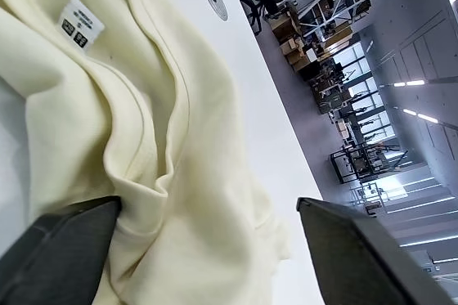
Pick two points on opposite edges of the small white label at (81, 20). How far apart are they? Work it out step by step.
Actual size: about 1.4 cm
Edge pixels: (67, 37), (90, 11)
Size in the image = sqrt((90 - 67)^2 + (37 - 11)^2) = 35 px
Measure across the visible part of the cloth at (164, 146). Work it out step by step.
Actual size: about 9.3 cm
Edge pixels: (31, 204), (240, 114)
Size in the image = sqrt((240 - 31)^2 + (204 - 114)^2) = 228 px
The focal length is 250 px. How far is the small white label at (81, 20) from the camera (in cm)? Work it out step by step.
Depth = focal length * actual size / size in the image = 250 * 1.4 / 35 = 10.0 cm
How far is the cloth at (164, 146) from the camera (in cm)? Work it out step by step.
Depth = focal length * actual size / size in the image = 250 * 9.3 / 228 = 10.2 cm
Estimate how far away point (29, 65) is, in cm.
7.6
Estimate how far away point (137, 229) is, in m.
0.10
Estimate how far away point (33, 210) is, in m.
0.08
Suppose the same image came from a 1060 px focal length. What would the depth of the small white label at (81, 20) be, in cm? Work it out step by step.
Depth = focal length * actual size / size in the image = 1060 * 1.4 / 35 = 42.4 cm
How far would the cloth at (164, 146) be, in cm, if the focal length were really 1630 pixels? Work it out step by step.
Depth = focal length * actual size / size in the image = 1630 * 9.3 / 228 = 66.5 cm
